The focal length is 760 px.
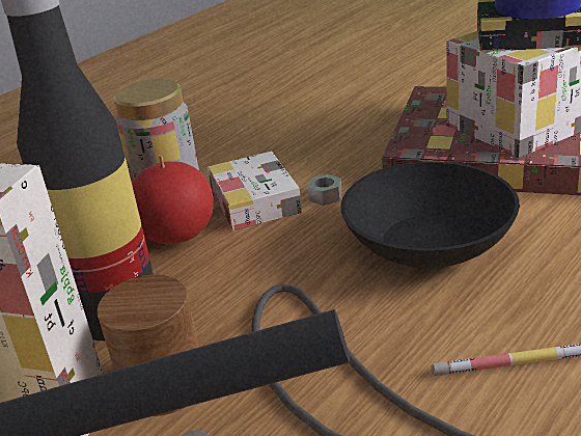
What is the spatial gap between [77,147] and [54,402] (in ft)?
0.564

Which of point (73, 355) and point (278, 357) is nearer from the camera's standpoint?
point (278, 357)

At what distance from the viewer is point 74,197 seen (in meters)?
0.449

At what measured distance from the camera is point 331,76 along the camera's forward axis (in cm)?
87.4

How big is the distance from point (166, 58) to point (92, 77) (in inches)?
3.87

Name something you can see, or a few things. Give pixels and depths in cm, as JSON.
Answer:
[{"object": "nut", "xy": [325, 189], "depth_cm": 62.0}, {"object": "box", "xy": [254, 190], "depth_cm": 61.0}, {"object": "pen", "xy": [510, 359], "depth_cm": 44.2}]

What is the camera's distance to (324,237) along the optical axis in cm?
58.5

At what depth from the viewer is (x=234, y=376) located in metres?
0.301

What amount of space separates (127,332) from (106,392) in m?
0.103

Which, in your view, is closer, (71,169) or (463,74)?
(71,169)

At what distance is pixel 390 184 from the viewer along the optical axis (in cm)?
59.4

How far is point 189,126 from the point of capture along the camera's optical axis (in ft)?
2.084

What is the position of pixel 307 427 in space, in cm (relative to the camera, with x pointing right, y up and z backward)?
(0.9, -11.5, -42.1)

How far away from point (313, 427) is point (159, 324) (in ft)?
0.331

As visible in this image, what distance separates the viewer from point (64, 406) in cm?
30.8

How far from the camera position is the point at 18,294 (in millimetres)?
373

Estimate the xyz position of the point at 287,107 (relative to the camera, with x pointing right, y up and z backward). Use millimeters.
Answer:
(-3, 117, -809)
